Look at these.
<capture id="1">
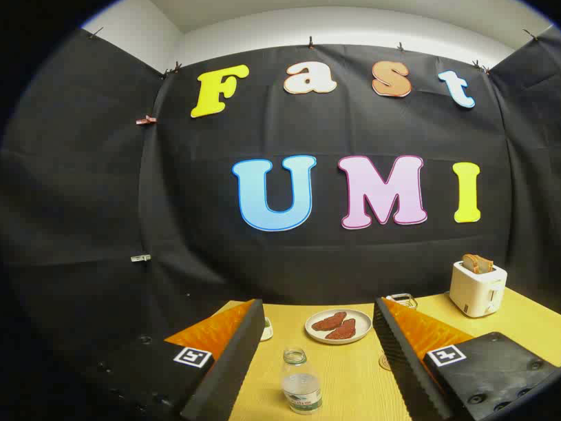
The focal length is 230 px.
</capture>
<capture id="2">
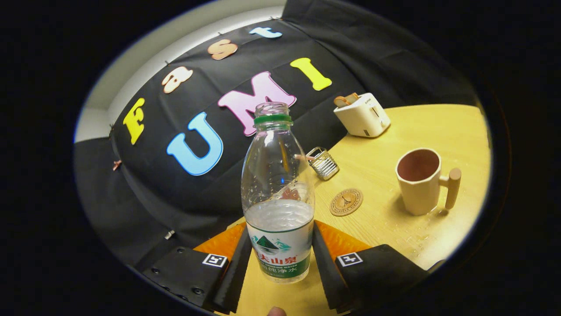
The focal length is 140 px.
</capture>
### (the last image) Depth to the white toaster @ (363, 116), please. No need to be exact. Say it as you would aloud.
forty-seven centimetres

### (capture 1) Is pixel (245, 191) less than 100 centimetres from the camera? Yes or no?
yes

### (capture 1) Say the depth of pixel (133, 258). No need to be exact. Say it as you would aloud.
eighty-two centimetres

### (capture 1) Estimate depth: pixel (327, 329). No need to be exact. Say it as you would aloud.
fifty-eight centimetres

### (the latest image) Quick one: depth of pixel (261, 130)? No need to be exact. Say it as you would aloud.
eleven centimetres

